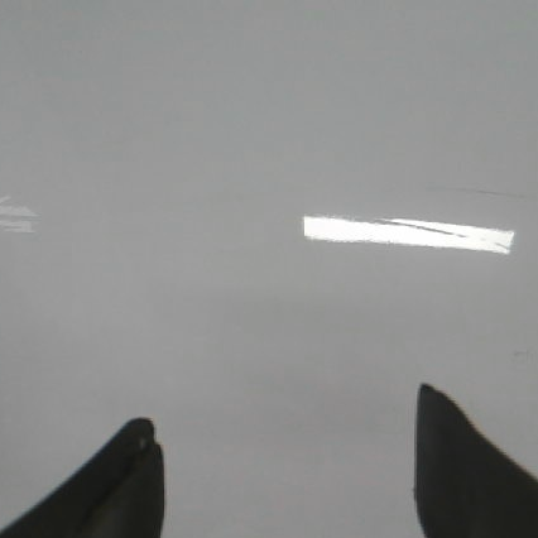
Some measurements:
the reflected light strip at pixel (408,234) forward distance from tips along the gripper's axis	28 centimeters
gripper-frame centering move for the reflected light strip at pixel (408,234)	8 centimeters right, then 3 centimeters down
